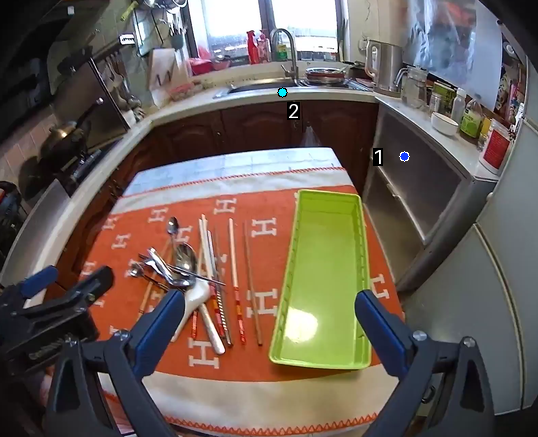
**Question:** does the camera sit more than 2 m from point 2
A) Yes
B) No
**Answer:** B

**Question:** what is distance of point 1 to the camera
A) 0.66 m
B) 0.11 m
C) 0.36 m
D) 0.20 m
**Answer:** A

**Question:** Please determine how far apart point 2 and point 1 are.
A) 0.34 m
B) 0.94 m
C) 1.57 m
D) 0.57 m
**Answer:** D

